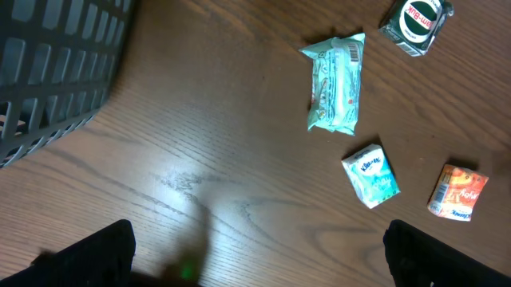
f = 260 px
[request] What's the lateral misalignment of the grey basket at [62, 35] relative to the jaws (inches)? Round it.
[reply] For the grey basket at [62, 35]: 5 inches left.
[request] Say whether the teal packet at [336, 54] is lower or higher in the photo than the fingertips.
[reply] In the photo, the teal packet at [336, 54] appears higher than the fingertips.
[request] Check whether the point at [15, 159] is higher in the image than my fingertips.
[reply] Yes.
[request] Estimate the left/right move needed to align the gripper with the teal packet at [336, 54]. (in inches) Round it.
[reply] For the teal packet at [336, 54]: 4 inches right.
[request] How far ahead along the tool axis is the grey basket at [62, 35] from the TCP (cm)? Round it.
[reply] About 11 centimetres, forward only.
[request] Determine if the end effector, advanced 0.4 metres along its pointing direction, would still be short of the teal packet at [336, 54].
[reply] No
